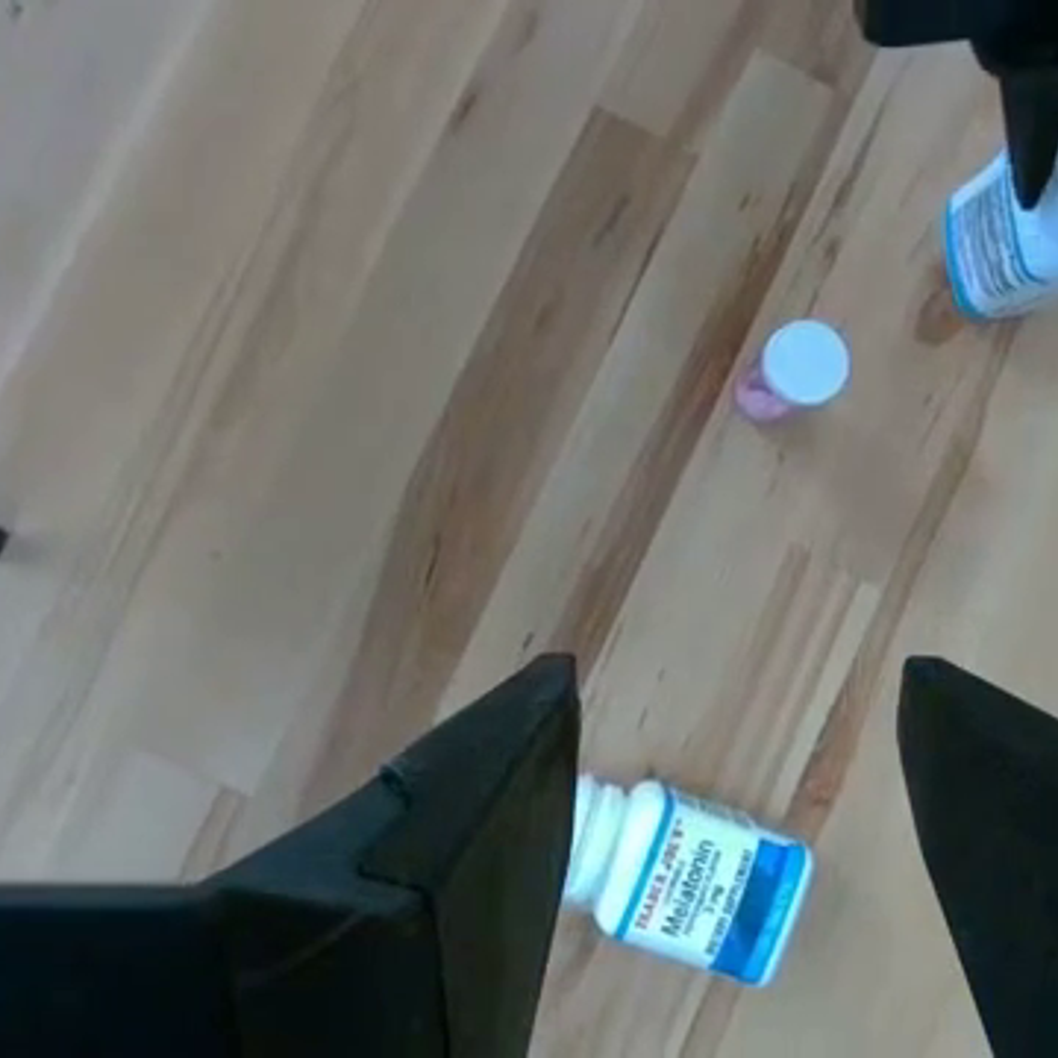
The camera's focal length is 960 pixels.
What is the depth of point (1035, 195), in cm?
27.6
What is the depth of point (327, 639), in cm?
33.2
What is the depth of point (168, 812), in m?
0.32
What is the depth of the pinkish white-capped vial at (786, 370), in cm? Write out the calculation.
True size ≈ 2.4 cm
Edges: (766, 350), (820, 404)
Apparent size = √((820 − 766)² + (404 − 350)²) = 76 px
Distance = focal length × true size / apparent size = 960 × 2.4 / 76 = 30.3 cm
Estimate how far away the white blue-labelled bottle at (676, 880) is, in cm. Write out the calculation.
True size ≈ 5.0 cm
Edges: (652, 949), (704, 803)
Apparent size = √((704 − 652)² + (949 − 803)²) = 155 px
Distance = focal length × true size / apparent size = 960 × 5.0 / 155 = 31.0 cm
